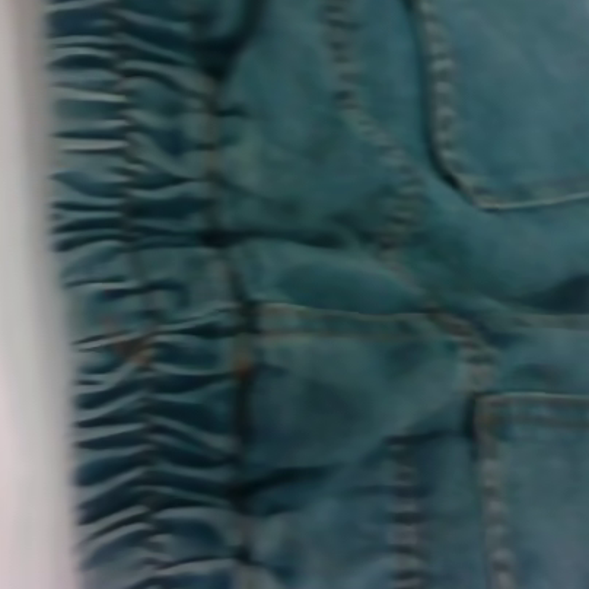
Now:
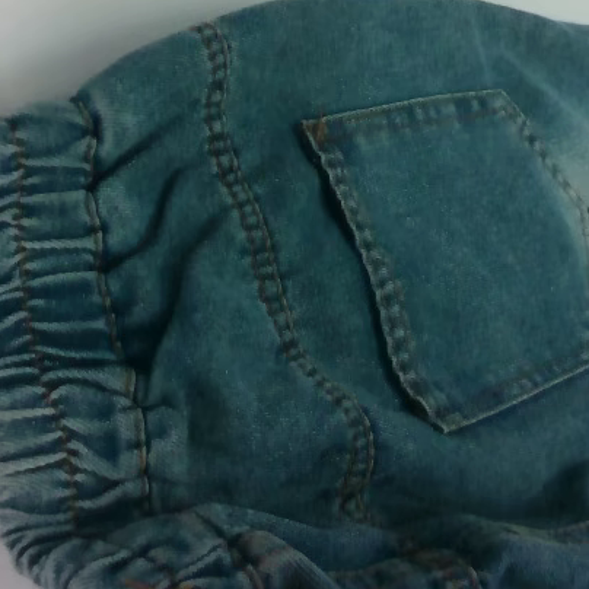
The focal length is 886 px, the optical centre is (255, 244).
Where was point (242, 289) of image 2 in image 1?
[312, 28]
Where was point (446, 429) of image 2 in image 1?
[480, 205]
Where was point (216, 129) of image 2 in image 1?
out of view
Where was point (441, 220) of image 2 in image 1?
[496, 19]
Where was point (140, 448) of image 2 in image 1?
[209, 150]
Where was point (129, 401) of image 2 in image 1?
[201, 104]
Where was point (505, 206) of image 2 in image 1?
[555, 21]
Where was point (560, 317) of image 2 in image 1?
out of view
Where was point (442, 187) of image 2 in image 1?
out of view
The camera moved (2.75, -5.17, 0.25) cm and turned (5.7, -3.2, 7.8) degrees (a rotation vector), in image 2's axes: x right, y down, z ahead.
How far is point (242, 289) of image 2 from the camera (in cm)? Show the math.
Same point in image 1: (312, 28)
Lens distortion: small
Corrected for the turn = (312, 28) rotated by (-5.7, 3.2, -7.8) degrees = (337, 110)
Disparity in y = 110 - 289 = -179 px
Pixels from centre = 110 - 244 = -134 px
Depth = (focal length * move down - pixels from centre * move ahead) / disparity = (886 * (-5.17) - (-134) * 0.25) / (-179) = (-4580.62 - (-33.5)) / (-179) = -4547.12 / (-179) = 25.4 cm
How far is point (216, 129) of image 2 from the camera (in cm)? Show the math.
Same point in image 1: out of view, so can't triangulate
Depth by eye ~ 26.8 cm
